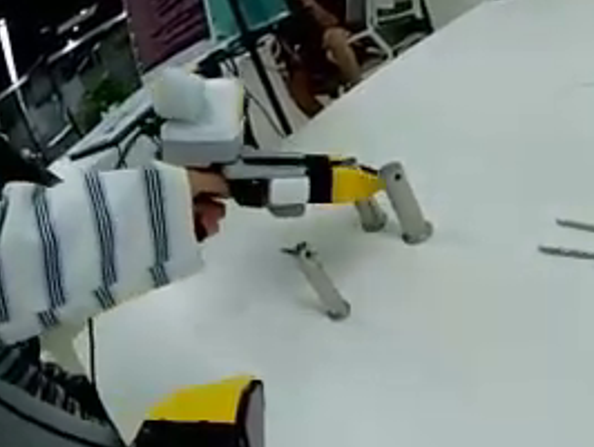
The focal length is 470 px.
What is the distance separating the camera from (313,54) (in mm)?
2355

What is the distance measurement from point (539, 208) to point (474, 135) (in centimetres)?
17.2

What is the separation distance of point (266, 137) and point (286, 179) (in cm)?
191.6

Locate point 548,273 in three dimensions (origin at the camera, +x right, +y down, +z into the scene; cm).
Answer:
(15.7, 3.5, 26.8)

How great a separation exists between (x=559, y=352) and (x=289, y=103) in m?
2.267

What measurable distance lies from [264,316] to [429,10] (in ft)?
11.553

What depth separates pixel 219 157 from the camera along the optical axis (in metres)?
0.357

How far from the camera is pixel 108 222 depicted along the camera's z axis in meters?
0.320

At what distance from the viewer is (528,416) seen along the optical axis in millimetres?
202

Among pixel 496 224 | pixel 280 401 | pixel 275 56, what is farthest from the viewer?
pixel 275 56

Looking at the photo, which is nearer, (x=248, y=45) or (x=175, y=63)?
(x=175, y=63)

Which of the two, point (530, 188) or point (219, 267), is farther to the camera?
point (219, 267)

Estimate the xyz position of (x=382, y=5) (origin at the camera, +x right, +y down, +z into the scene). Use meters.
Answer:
(0.564, -1.640, 3.284)

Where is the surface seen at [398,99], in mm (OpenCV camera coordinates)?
(147, -184, 676)

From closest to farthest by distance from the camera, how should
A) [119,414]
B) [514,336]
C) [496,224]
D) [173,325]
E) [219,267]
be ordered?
[514,336], [496,224], [119,414], [173,325], [219,267]

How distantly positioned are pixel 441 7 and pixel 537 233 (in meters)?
3.464

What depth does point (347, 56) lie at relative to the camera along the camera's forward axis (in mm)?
2298

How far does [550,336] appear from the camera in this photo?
0.758 feet

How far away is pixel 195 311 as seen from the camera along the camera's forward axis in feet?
1.520

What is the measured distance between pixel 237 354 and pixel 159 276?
0.086 m

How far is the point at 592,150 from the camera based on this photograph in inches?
13.44

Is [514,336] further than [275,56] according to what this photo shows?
No

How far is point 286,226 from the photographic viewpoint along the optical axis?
50.6 centimetres
